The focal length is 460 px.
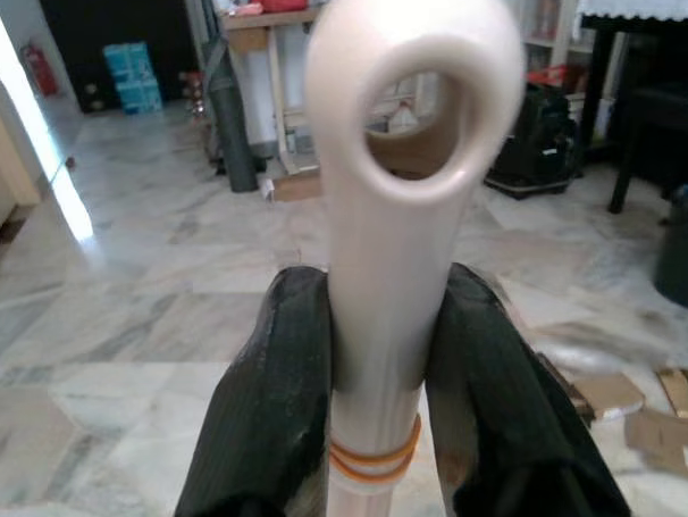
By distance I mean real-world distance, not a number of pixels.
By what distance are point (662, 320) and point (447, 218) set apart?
1.397m

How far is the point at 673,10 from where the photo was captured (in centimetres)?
140.4

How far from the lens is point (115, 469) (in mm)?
929

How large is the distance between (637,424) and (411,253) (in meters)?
1.105

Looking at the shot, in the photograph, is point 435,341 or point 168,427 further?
point 168,427

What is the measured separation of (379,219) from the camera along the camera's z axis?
6.5 cm

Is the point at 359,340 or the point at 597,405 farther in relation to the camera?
the point at 597,405

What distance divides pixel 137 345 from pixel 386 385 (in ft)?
4.245

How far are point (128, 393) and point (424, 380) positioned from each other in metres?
1.169

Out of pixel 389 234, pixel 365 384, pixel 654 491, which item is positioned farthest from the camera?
pixel 654 491

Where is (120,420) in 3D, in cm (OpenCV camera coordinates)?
(-50.0, 36.4, 102.8)

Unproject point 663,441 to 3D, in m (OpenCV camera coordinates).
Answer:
(0.628, 0.360, 0.906)

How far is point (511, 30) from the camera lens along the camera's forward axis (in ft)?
0.248

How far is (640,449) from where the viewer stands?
900mm

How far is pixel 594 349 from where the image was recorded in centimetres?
113.1

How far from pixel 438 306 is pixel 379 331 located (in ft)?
0.039

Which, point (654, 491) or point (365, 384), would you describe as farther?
point (654, 491)

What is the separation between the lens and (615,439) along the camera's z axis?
3.024ft

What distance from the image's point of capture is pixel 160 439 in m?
0.981

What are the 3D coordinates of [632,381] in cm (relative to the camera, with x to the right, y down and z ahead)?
(65.2, 27.7, 103.9)

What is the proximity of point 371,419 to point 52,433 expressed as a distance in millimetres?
1176

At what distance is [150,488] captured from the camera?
0.892 m

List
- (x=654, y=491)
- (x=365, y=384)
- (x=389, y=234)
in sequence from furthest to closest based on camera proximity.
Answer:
(x=654, y=491) > (x=365, y=384) > (x=389, y=234)
